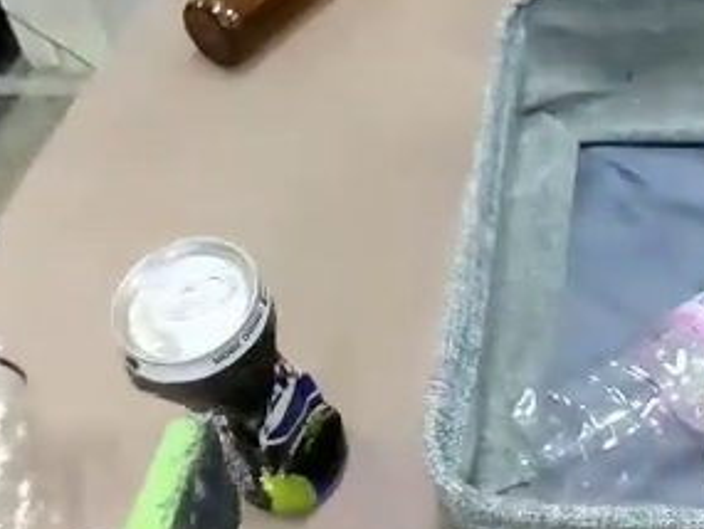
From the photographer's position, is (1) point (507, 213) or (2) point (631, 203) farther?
(2) point (631, 203)

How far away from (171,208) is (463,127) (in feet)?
0.584

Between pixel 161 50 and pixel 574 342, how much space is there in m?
0.375

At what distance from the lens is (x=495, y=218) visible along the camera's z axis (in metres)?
0.371

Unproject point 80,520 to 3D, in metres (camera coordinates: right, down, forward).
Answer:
(-0.128, 0.121, 0.399)

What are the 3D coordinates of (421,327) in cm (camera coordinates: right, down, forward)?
(3.3, 3.1, 43.7)

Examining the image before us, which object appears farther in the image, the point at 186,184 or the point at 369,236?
the point at 186,184

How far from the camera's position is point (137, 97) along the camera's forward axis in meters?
0.592

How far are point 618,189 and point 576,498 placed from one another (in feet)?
0.590

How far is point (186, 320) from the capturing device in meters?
0.300

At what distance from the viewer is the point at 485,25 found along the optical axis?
0.579m

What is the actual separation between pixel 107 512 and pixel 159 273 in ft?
0.484

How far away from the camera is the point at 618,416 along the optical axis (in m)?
0.371

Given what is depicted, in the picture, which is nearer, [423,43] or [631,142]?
[631,142]

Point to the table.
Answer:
(374, 95)

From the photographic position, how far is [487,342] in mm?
354

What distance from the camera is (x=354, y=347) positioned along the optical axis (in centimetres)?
43.7

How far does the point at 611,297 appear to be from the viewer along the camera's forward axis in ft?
1.367
